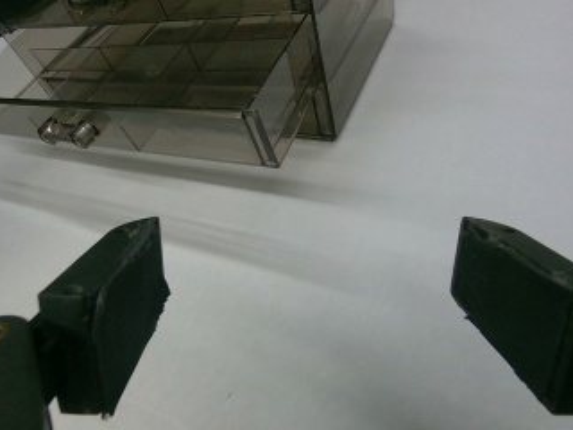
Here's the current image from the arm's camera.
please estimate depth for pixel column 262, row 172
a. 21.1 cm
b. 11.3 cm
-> a.
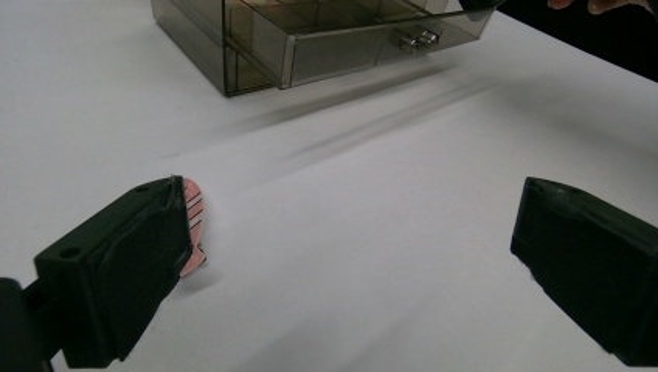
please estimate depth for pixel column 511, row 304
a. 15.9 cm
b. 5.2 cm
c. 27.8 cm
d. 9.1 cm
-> a.
